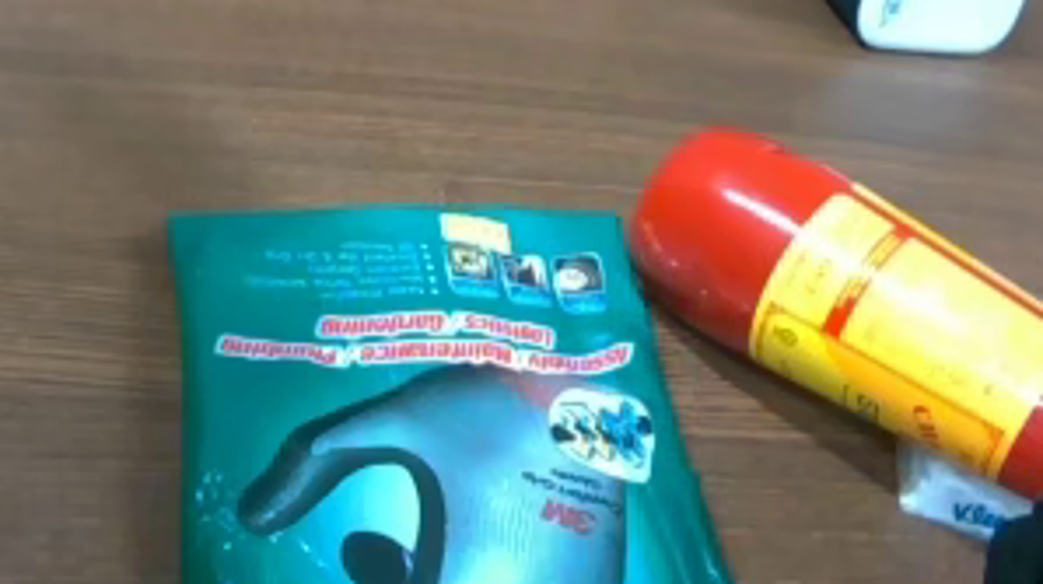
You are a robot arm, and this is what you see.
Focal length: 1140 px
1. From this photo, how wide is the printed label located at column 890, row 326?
5.0 cm
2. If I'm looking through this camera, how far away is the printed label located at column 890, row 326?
29.7 cm
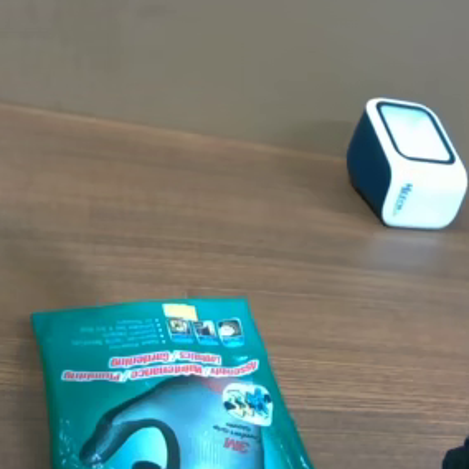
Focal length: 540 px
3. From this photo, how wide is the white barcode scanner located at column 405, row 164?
12.1 cm
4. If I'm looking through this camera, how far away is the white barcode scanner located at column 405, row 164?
50.6 cm
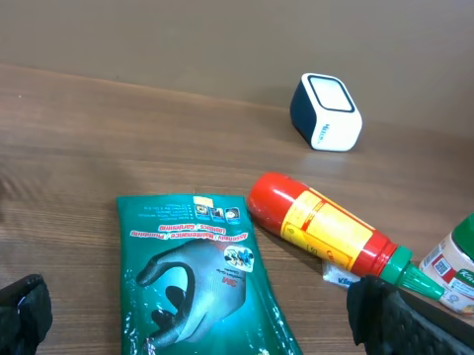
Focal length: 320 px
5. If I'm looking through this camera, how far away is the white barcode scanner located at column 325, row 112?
50.7 cm
